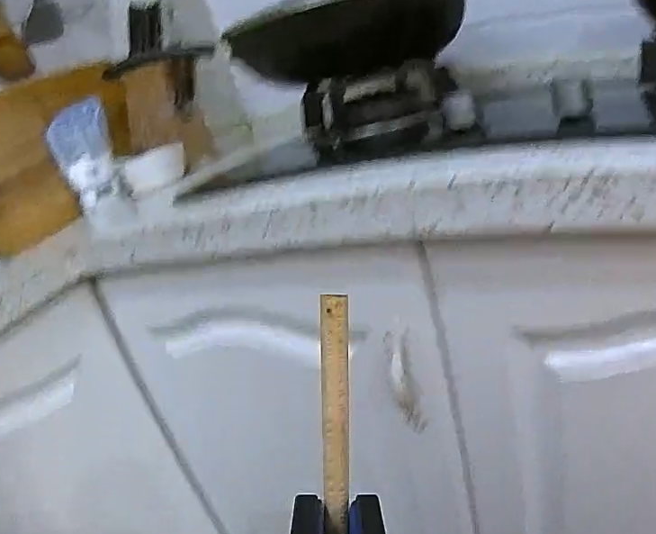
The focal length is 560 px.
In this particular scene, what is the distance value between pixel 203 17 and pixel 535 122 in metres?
0.847

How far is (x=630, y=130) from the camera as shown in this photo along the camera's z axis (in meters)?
0.363

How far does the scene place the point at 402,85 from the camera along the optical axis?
73.0 cm

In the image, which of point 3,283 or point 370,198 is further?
point 3,283

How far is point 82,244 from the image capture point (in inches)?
24.35

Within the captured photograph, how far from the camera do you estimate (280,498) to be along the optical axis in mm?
692

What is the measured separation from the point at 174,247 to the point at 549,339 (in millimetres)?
356

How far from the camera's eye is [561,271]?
0.374 metres

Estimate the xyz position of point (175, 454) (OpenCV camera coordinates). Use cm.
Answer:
(-22.9, 27.5, 77.2)

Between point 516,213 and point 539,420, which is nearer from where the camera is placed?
point 516,213

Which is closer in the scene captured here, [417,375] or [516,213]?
[516,213]

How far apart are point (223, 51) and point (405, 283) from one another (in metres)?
0.843

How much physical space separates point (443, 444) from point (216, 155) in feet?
2.401

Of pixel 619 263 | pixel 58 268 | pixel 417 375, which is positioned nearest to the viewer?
pixel 619 263

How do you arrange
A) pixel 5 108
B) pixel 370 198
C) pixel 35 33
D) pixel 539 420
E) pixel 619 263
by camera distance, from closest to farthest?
pixel 619 263
pixel 370 198
pixel 539 420
pixel 5 108
pixel 35 33

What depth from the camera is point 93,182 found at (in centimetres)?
88.9

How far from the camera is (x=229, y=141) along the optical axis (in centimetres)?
108.5

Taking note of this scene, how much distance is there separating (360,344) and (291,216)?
13.7cm

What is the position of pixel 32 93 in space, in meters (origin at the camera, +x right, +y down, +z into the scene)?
(-0.522, -0.336, 0.867)

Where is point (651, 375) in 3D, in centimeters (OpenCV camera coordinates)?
(24.6, 7.3, 36.4)

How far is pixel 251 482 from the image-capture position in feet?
2.322

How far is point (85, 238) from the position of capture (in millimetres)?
650

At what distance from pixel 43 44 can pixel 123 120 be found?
0.236 meters
